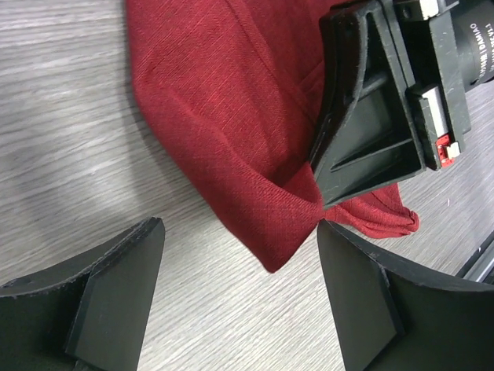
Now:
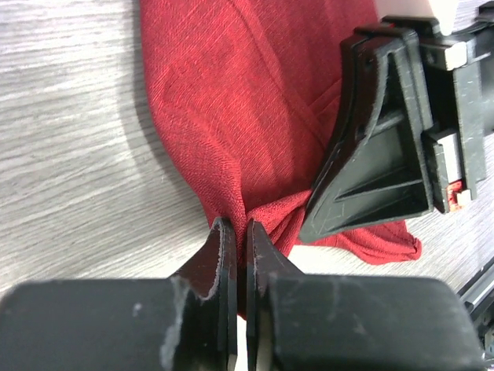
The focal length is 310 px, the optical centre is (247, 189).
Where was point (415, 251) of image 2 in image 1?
[412, 222]
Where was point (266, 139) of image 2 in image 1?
[259, 115]
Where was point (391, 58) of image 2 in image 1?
[370, 18]
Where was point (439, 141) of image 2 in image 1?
[423, 95]
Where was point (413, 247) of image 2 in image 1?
[410, 218]
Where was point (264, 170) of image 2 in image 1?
[258, 148]
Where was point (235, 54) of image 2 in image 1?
[223, 34]
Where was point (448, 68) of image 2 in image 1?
[424, 18]
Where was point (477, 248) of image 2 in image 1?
[473, 227]
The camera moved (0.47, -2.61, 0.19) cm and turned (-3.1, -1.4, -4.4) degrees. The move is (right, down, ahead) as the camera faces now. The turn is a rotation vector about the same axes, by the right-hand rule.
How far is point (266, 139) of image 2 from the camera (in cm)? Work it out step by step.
Same point in image 1: (259, 115)
Lens distortion: small
Without the rotation = (259, 115) rotated by (3.1, 1.4, 4.4) degrees = (273, 98)
Shift in y = 98 − 139 = -41 px
Pixels from centre = 98 − 189 = -91 px
Depth = (focal length × move down − pixels from centre × move ahead) ÷ shift = (310 × (-2.61) − (-91) × 0.19) ÷ (-41) = (-809.1 − (-17.29)) ÷ (-41) = -791.81 ÷ (-41) = 19.3 cm
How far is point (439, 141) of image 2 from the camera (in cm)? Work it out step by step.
Same point in image 1: (423, 95)
Lens distortion: small
Without the rotation = (423, 95) rotated by (3.1, 1.4, 4.4) degrees = (444, 89)
Shift in y = 89 − 141 = -52 px
Pixels from centre = 89 − 189 = -100 px
Depth = (focal length × move down − pixels from centre × move ahead) ÷ shift = (310 × (-2.61) − (-100) × 0.19) ÷ (-52) = (-809.1 − (-19)) ÷ (-52) = -790.1 ÷ (-52) = 15.2 cm
